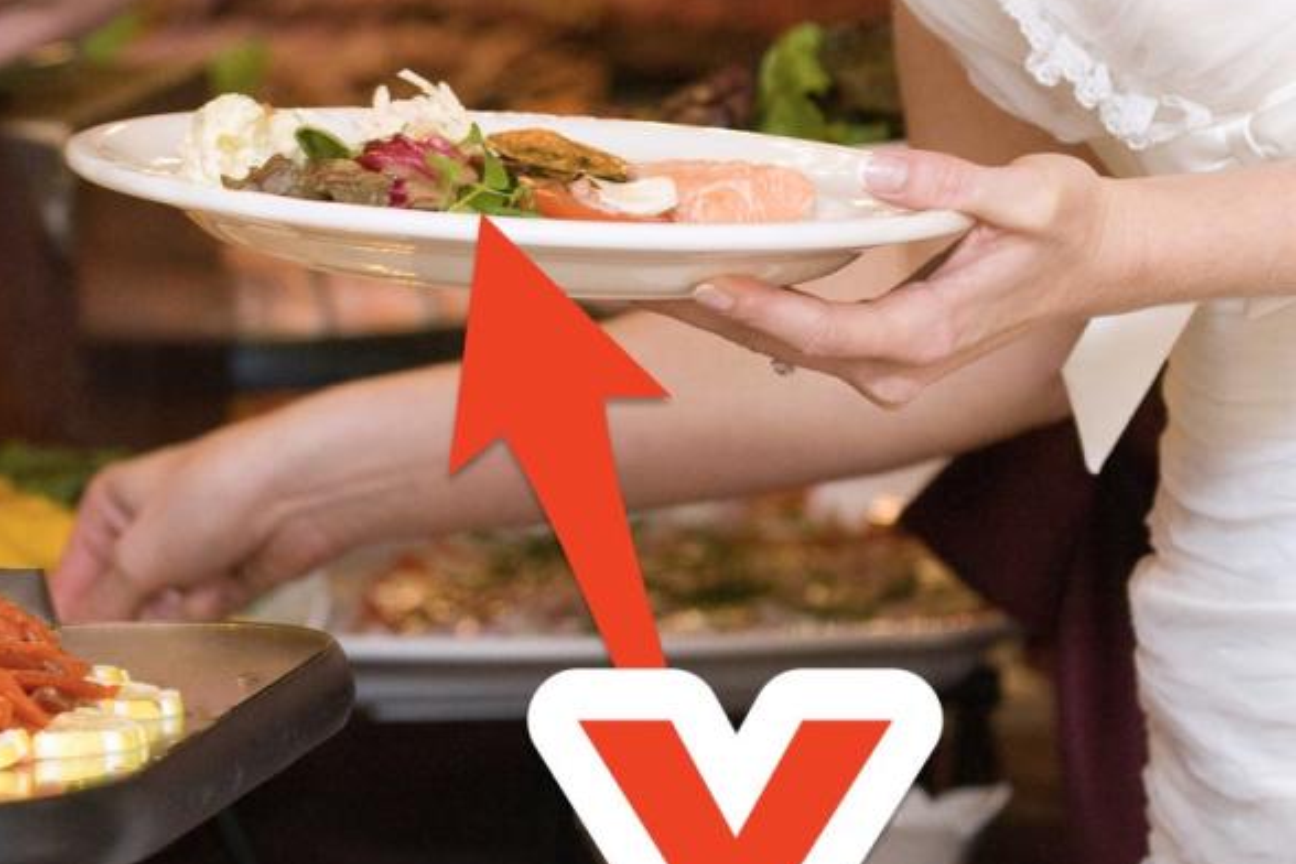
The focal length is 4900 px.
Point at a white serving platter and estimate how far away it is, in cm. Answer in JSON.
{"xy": [543, 241], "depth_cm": 146.7}
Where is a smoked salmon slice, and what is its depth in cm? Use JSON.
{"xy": [735, 190], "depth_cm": 153.8}
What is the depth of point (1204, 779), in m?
1.818
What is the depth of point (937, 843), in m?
2.107
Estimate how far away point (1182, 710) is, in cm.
182.7
